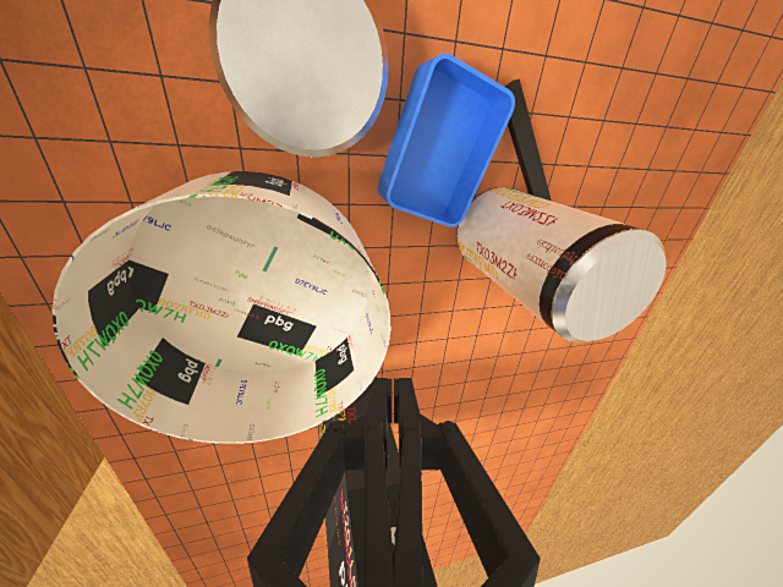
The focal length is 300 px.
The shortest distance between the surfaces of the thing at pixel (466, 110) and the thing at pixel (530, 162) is 0.7 centimeters.
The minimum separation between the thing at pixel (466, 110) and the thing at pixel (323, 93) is 1.9 centimeters.
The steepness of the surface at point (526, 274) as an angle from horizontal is 90°.
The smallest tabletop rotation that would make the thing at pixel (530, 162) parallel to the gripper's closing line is 59°.
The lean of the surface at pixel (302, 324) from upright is 90°.
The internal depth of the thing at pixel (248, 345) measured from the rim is 6.7 centimeters.
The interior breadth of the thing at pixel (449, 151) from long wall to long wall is 5.6 centimeters.
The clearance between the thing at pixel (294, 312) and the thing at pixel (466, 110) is 3.0 centimeters.
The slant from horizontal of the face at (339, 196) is 0°.
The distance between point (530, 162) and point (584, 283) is 13.0 centimeters.
